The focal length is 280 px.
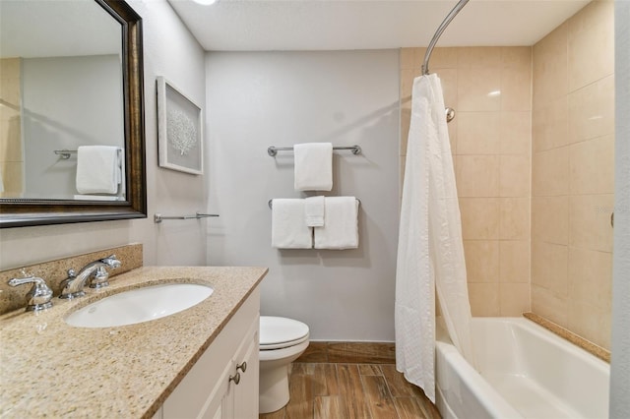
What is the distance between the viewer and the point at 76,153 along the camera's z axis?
94cm

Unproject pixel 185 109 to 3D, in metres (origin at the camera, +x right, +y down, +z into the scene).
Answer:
(-0.78, -0.60, 1.68)

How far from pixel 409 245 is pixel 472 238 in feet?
2.06

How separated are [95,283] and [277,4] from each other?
158cm

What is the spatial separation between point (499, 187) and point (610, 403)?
1.79 metres

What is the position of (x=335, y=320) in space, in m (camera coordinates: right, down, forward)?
(0.14, 0.79, 2.00)

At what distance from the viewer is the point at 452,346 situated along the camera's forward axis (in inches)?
60.1

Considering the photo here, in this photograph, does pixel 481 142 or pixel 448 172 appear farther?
pixel 481 142

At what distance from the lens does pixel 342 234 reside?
6.16 ft

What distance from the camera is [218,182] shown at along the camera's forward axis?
2.03 metres

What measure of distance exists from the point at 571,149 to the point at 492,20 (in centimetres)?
88

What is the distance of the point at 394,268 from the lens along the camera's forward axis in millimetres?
1979

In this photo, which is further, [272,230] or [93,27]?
[272,230]

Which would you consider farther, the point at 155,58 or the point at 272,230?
the point at 272,230

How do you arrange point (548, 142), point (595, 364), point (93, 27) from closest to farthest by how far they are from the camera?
point (93, 27)
point (595, 364)
point (548, 142)

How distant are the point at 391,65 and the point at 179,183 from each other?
1.62m

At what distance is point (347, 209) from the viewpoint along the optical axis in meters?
1.88

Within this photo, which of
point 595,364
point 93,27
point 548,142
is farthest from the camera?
point 548,142

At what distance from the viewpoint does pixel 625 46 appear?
1.23ft

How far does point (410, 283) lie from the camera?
1.60 metres

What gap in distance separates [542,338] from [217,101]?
2.59 meters

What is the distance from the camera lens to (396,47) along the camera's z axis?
195cm

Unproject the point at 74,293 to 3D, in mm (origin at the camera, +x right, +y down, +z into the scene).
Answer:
(-718, 251, 836)
